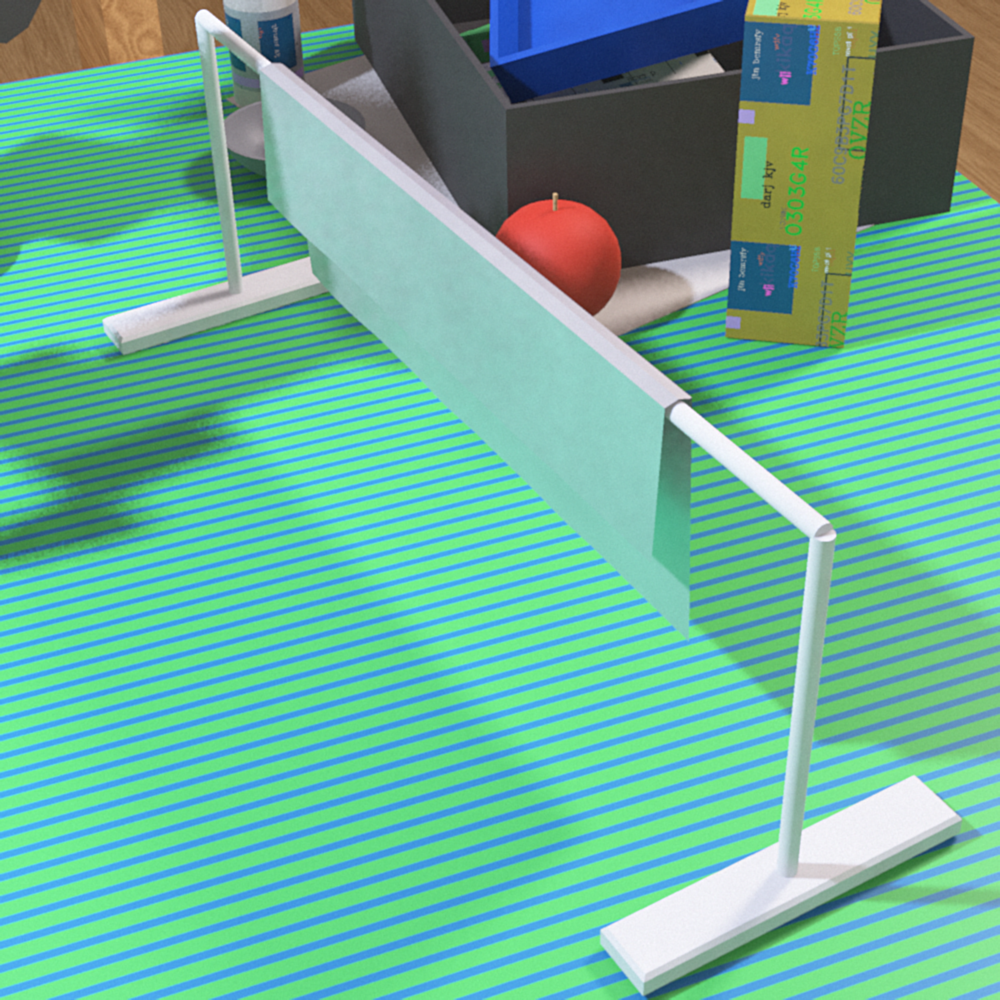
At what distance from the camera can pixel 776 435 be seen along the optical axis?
3.336 ft

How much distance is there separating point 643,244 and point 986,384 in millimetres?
231

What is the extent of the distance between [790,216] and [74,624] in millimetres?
448

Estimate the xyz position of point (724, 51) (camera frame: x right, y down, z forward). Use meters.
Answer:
(0.170, -0.339, 1.412)

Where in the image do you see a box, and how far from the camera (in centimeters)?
(799, 168), 102.0 centimeters

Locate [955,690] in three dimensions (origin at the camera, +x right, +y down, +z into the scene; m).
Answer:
(0.208, 0.087, 0.854)

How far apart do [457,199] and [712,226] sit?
175 mm

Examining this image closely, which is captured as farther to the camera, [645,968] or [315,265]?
[315,265]

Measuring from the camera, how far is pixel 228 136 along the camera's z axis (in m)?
1.268

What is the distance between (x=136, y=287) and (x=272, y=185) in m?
0.201

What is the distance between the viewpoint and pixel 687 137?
3.673 feet

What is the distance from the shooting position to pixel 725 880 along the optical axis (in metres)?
0.751

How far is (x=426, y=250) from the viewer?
2.778 ft

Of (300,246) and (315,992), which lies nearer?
(315,992)

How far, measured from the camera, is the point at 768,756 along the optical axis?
2.699ft

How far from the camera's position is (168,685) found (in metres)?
0.867

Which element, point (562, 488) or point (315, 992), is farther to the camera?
point (562, 488)

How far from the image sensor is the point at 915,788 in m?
0.789
